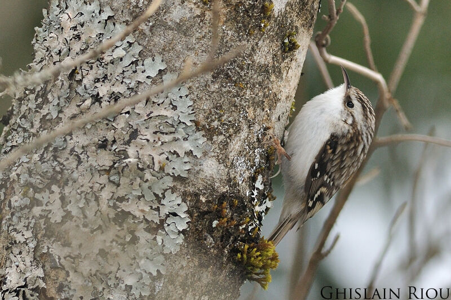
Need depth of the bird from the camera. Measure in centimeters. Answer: around 48.6 cm
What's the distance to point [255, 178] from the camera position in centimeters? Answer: around 35.7 cm
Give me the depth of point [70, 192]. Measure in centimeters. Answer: around 32.2 cm
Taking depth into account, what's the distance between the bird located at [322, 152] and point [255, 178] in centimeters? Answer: around 13.8 cm
